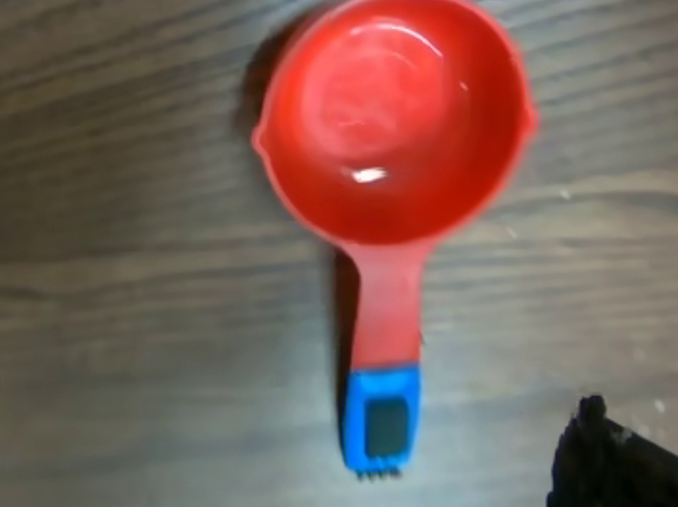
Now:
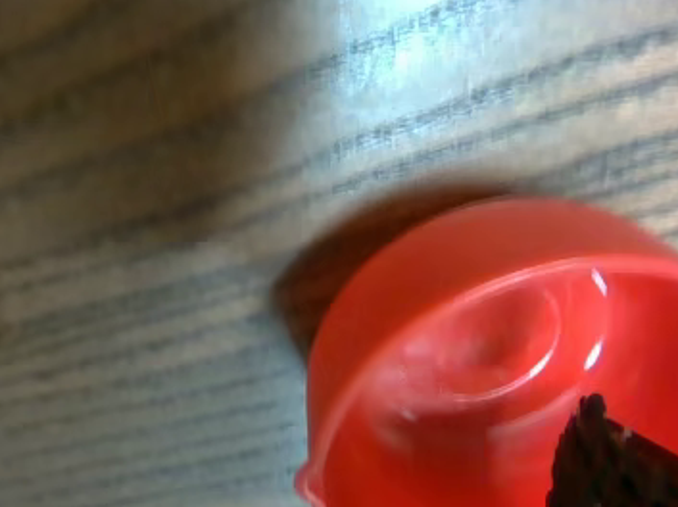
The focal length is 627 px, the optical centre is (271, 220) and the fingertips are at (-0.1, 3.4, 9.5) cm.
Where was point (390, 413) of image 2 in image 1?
[316, 141]
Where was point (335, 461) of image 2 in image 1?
[273, 129]
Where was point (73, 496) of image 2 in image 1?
[115, 223]
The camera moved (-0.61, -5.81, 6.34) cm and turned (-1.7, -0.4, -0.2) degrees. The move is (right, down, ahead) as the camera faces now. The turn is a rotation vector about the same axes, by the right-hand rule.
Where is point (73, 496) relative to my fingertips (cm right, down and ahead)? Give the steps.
Match in image 1: (115, 223)
Lens distortion: small
Without the rotation = (115, 223) rotated by (1.7, 0.4, 0.2) degrees = (120, 204)
Disparity in y = 204 - 496 = -292 px
Pixels from centre = 204 - 220 = -16 px
Depth = (focal length · move down - pixels from centre · move ahead) / disparity = (627 · (-5.81) - (-16) · 6.34) / (-292) = (-3642.87 - (-101.44)) / (-292) = -3541.43 / (-292) = 12.1 cm
Right of the camera = (x - centre x) · depth / focal length = (73 - 271) · 12.1 / 627 = -3.8 cm
Down from the camera = (y - centre y) · depth / focal length = (496 - 220) · 12.1 / 627 = 5.3 cm
Offset = (right, down, depth) - fingertips = (-3.8, 5.3, 12.1) - (-0.1, 3.4, 9.5) = (-3.7, 1.9, 2.6) cm
Between the fingers? no
